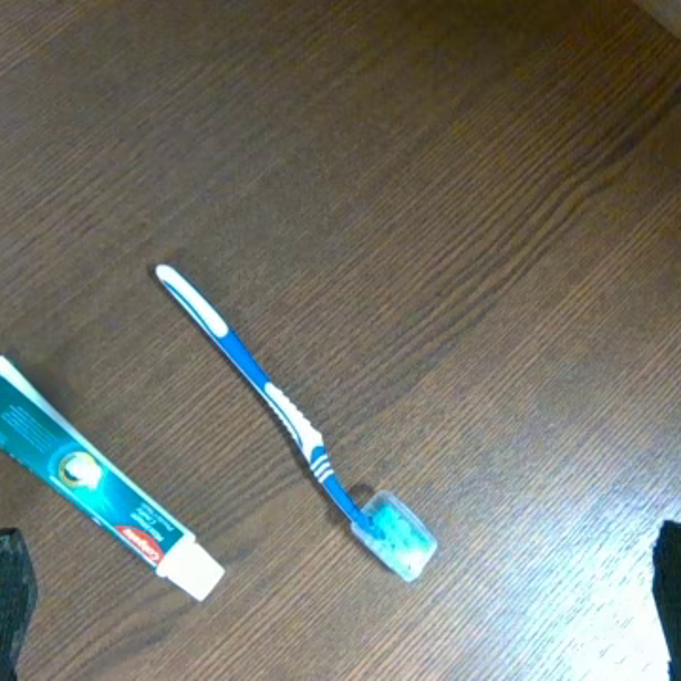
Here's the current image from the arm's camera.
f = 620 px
[request] Which sits closer to the frame's left border: the toothpaste near (0, 405) or the toothbrush near (388, 528)?
[reply] The toothpaste.
[request] If you slide a card upward over the picture from the bottom, which of the toothpaste near (0, 405) or the toothbrush near (388, 528) disappears later?
[reply] The toothpaste.
[request] From the camera's view, would pushing the toothpaste near (0, 405) on its right side make it slide toward the toothbrush near (388, 528)?
[reply] No.
